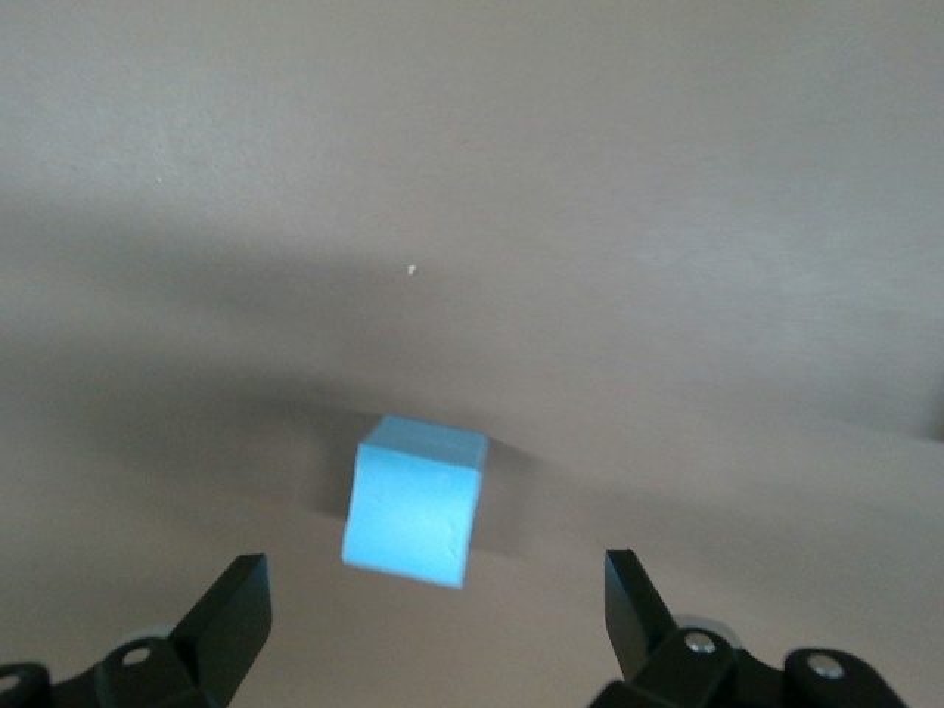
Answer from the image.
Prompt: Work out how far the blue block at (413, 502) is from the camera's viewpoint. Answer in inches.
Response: 10.7

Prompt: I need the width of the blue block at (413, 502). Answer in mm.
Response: 60

